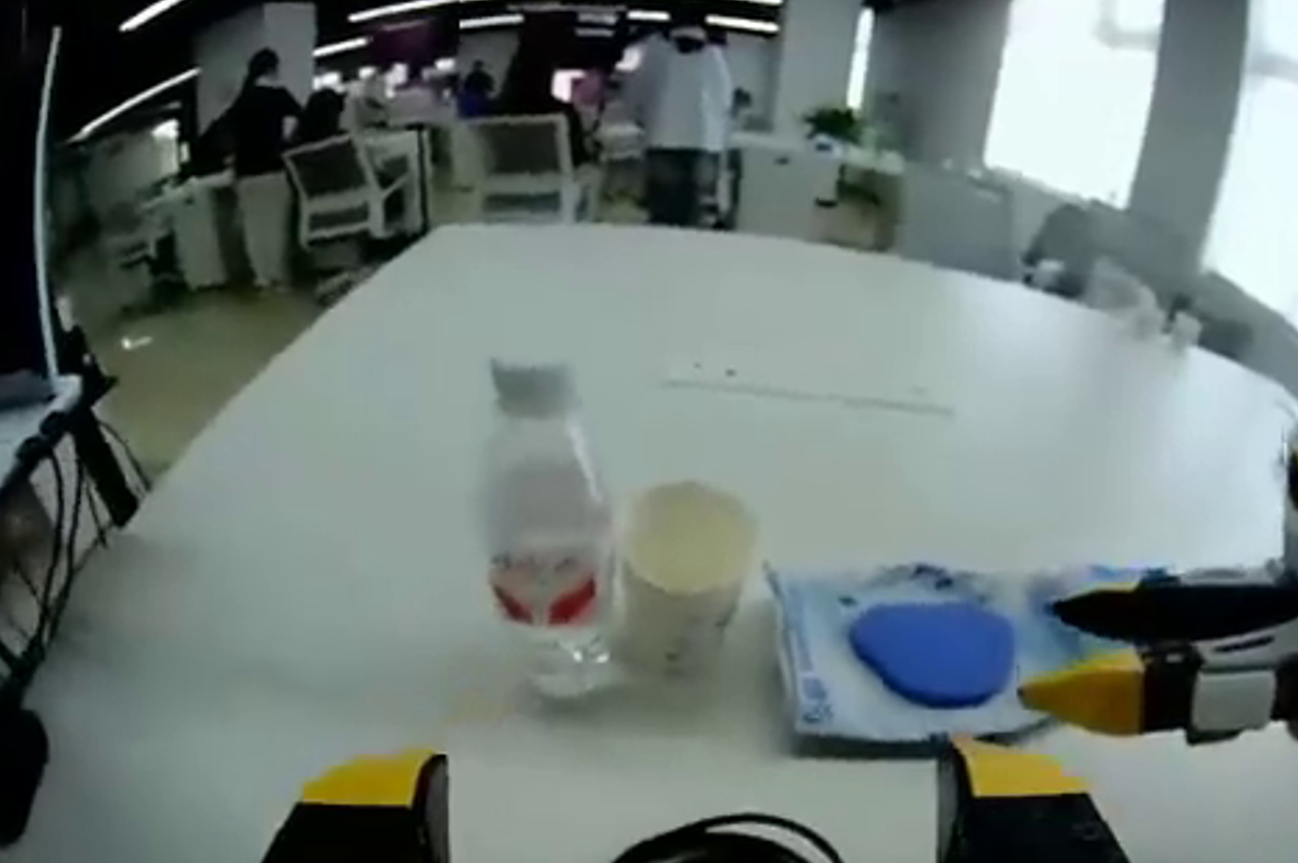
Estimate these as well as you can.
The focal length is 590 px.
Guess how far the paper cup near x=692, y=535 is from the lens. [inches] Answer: 10.8 inches
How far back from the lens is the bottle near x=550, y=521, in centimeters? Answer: 21.2 centimeters
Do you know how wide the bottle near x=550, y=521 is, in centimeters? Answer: 4.7 centimeters
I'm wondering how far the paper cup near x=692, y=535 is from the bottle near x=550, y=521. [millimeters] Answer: 82 millimeters
